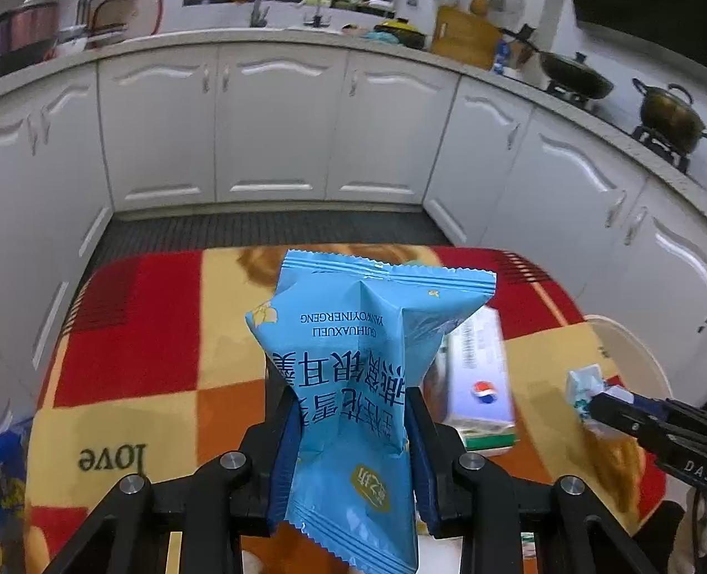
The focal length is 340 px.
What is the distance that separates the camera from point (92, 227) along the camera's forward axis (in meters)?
0.956

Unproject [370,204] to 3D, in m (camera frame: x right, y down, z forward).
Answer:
(0.076, -0.375, 1.522)

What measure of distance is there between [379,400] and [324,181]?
138.0cm

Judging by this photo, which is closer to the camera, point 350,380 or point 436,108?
point 350,380

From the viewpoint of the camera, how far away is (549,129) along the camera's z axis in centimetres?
80.9

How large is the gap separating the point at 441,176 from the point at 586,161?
2.439 ft

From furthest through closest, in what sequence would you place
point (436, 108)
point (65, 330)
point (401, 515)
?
1. point (436, 108)
2. point (65, 330)
3. point (401, 515)

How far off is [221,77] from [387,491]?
127.5cm

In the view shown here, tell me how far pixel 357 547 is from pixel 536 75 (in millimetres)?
1755

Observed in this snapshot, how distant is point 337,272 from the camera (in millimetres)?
111

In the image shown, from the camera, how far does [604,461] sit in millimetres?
220

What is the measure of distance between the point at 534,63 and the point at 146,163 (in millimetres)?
1717

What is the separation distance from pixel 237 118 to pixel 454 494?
130.6 centimetres

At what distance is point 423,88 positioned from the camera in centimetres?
118.8

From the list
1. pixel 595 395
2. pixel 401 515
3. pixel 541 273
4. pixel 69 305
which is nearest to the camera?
pixel 401 515

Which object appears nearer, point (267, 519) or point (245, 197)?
point (267, 519)

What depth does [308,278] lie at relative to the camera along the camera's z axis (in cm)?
10.9

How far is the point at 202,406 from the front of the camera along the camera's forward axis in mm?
215

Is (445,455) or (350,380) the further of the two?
(350,380)

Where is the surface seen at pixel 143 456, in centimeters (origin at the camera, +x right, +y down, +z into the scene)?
(-14.0, 10.9, 17.5)

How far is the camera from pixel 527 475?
209mm

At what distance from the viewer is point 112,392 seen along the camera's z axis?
0.202 m

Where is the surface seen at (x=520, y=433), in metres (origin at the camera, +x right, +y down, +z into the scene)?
(0.137, 0.117, 0.237)
